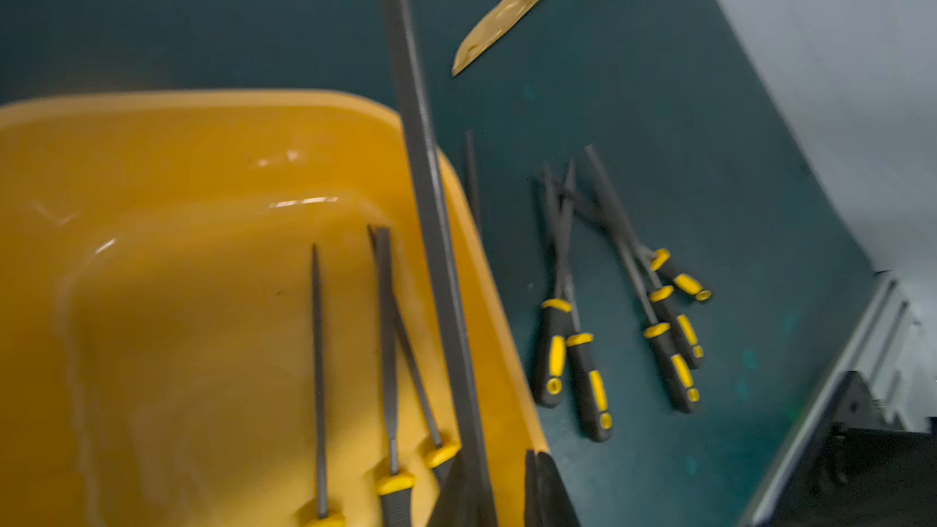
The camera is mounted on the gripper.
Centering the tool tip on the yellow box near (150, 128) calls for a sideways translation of 5 in to the left.
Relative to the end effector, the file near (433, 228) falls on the left.
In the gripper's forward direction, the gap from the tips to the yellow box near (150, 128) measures 3 in.
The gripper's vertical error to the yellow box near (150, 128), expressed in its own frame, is 3 in up.
